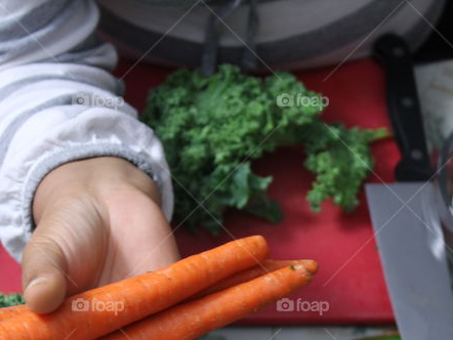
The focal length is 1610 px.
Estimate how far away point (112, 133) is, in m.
1.037
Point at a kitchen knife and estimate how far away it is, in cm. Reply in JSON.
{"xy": [420, 256], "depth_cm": 107.3}
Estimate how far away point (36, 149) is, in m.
1.015
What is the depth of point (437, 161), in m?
1.146
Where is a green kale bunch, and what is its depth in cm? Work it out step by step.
Pixel: (247, 134)
Opposite edges: (142, 118), (372, 161)
Size in pixels = sqrt((372 - 142)^2 + (161 - 118)^2) = 234 px
Actual size: about 15.8 cm
Depth = focal length * actual size / size in pixels = 1610 * 15.8 / 234 = 108.7 cm
